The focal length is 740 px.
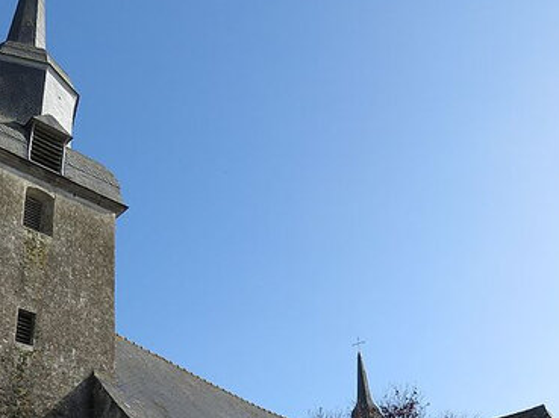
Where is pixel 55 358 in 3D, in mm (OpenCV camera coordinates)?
(-4746, 3154, 15160)

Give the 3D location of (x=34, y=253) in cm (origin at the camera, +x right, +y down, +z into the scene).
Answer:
(-547, 102, 1625)

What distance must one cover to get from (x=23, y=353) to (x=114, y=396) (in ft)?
6.70

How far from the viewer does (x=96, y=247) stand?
1764 cm

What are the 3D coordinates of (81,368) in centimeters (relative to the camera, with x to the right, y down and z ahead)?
(-430, 346, 1550)

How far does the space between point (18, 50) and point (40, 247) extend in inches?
228

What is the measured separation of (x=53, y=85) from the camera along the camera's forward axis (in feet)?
64.2

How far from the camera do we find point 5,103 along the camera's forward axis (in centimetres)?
1848

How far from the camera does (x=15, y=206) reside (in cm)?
1652

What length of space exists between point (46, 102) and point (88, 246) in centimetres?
408

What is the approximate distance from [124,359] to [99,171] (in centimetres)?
492

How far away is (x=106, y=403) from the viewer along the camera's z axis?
1465 centimetres

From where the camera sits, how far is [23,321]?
15293 millimetres

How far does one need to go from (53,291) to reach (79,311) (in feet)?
2.36

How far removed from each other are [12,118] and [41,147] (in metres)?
1.02

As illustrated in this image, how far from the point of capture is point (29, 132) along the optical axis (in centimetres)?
1794

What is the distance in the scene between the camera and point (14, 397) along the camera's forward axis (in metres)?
14.0

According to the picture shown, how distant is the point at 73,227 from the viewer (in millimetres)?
17455
